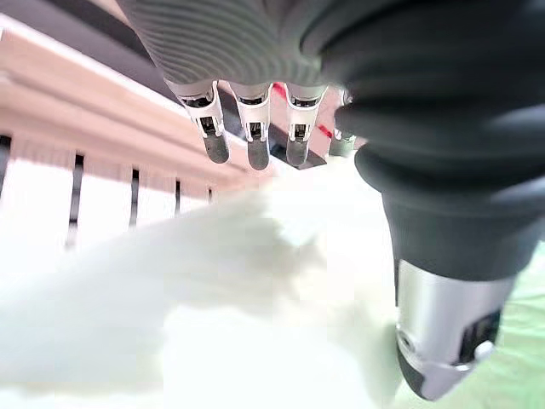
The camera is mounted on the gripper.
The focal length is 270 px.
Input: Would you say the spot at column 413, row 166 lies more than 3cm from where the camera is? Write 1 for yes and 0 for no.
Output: 1
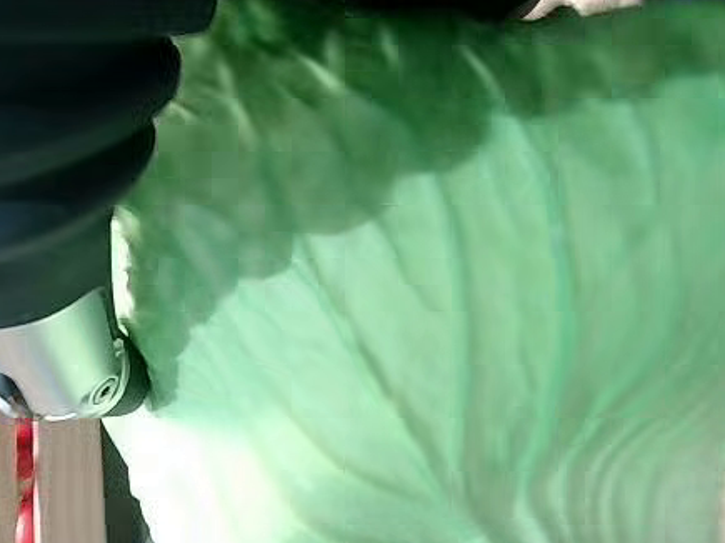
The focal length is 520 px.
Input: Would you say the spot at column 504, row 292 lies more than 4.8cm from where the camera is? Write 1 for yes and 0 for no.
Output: 1
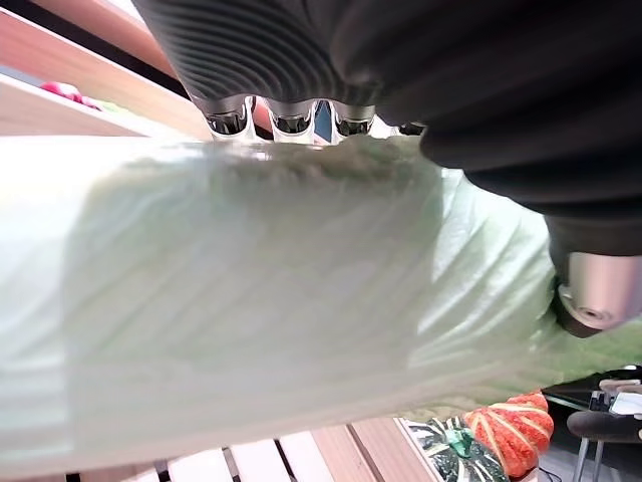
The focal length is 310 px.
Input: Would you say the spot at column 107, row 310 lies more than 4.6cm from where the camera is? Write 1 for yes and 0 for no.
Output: 1
